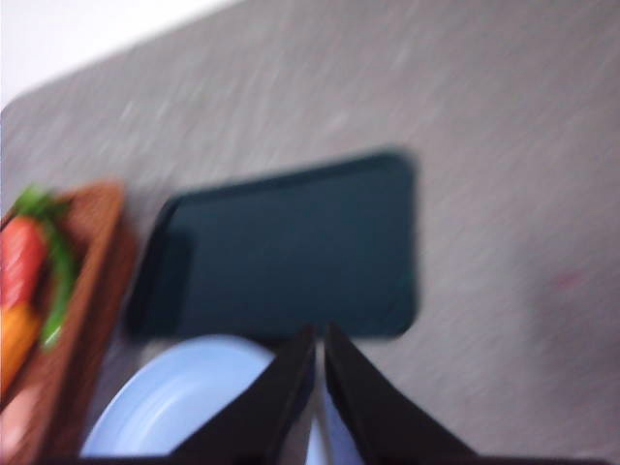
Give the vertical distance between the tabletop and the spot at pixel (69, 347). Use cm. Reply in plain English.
Its height is 5.6 centimeters.
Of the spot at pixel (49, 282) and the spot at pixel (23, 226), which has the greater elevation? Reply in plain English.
The spot at pixel (23, 226) is higher.
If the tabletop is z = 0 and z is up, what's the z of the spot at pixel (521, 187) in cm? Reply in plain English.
It's 0.0 centimeters up.
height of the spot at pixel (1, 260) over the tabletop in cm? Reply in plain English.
It's 6.2 centimeters up.
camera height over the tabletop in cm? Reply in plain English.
It's 26.9 centimeters up.
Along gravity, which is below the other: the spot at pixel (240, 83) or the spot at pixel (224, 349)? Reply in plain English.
The spot at pixel (240, 83) is lower.
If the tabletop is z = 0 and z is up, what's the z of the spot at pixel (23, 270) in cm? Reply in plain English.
It's 5.1 centimeters up.
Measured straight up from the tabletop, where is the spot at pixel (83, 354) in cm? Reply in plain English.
It's 3.1 centimeters up.
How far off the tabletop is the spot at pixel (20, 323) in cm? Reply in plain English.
It's 3.4 centimeters up.
